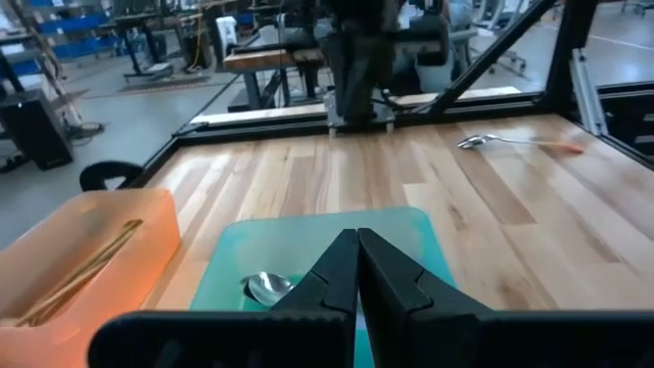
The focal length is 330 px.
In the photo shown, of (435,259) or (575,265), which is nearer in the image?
(435,259)

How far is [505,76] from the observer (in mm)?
3262

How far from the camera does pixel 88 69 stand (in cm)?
509.8

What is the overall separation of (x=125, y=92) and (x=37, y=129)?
90.34 inches

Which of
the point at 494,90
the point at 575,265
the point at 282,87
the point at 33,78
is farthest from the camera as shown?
the point at 33,78

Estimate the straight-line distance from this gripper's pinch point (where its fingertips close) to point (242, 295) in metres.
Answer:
0.231

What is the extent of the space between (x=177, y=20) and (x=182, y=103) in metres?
1.535

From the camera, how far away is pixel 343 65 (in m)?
0.360

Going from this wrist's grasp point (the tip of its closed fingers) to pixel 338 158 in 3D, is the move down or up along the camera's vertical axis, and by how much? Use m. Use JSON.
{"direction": "up", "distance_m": 0.065}

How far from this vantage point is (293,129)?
0.636m

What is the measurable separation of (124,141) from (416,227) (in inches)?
139.39

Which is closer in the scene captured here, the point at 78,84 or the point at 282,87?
the point at 282,87

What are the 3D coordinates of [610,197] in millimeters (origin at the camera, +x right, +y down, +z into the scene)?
(326, 12, 379)

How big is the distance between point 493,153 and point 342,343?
53.0 centimetres

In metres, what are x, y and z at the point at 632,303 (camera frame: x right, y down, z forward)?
(0.245, 0.094, 0.265)

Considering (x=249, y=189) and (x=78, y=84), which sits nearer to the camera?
(x=249, y=189)

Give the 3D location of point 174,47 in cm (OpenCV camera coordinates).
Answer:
(-239.8, -216.1, 508.9)

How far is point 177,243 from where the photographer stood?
38.8 centimetres

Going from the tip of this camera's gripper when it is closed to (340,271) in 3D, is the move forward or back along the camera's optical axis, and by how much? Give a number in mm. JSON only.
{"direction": "back", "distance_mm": 36}

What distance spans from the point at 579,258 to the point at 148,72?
584.6 centimetres

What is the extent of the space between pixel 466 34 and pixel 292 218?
5.663ft

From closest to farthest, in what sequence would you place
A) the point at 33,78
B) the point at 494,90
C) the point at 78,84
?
the point at 494,90
the point at 33,78
the point at 78,84

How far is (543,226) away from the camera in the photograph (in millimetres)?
352

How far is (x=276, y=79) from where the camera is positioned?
2333 mm

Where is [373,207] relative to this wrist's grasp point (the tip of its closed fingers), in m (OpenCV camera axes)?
(0.046, 0.006, 0.309)

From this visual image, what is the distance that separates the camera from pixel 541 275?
0.298 metres

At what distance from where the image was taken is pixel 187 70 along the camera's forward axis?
506.5 cm
